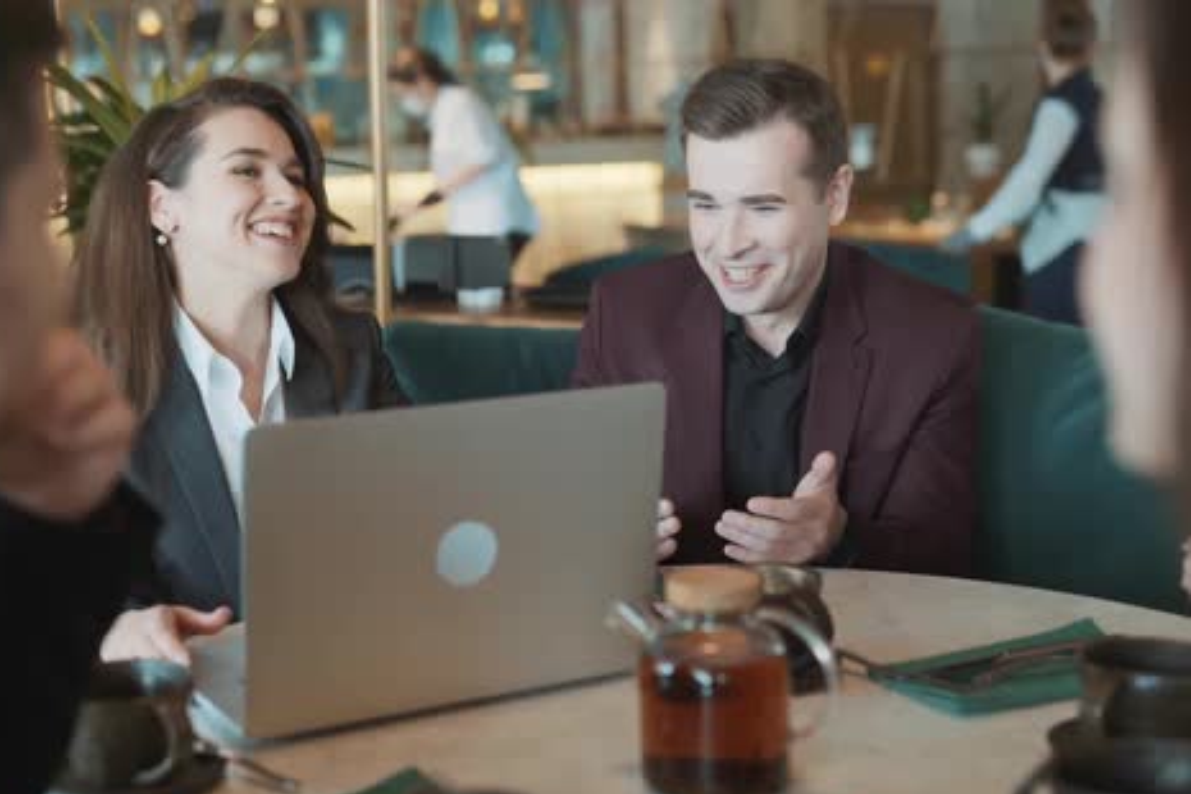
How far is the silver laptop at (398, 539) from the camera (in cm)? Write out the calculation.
Edges: (194, 644), (653, 590)
Real size ≈ 37.0 cm
Size in pixels = √((653 - 194)² + (644 - 590)²) = 462 px
Focal length ≈ 1850 px
Distance from the camera = focal length × real size / size in pixels = 1850 × 37.0 / 462 = 148.2 cm
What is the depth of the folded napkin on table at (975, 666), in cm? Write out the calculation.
Edges: (884, 686), (1103, 635)
Real size ≈ 19.0 cm
Size in pixels = √((1103 - 884)² + (686 - 635)²) = 225 px
Distance from the camera = focal length × real size / size in pixels = 1850 × 19.0 / 225 = 156.2 cm
